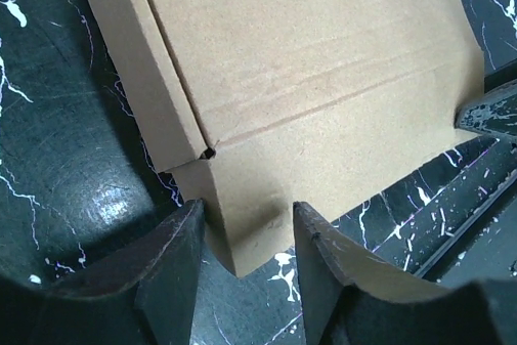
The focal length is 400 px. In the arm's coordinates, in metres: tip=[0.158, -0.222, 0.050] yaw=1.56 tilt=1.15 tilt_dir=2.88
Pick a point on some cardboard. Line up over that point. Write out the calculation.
Cardboard: pixel (295, 52)
Where the gripper would land: (247, 211)
Gap right in the image ~ 0.012 m
Gap up in the image ~ 0.061 m
Image right, in the arm's axes = (cos(yaw), sin(yaw)) = (cos(1.56), sin(1.56)) = (0.011, 1.000)
Image up, in the arm's axes = (-sin(yaw), cos(yaw)) = (-1.000, 0.011)
Move = gap right * image right + gap up * image up = 0.012 * (0.011, 1.000) + 0.061 * (-1.000, 0.011) = (-0.061, 0.013) m
Target = tip + move = (0.158, -0.222) + (-0.061, 0.013) = (0.097, -0.209) m
Length of the move = sqrt((-0.061)**2 + 0.013**2) = 0.062 m
Already lined up (within 0.02 m)? 0.062 >= 0.02, so no
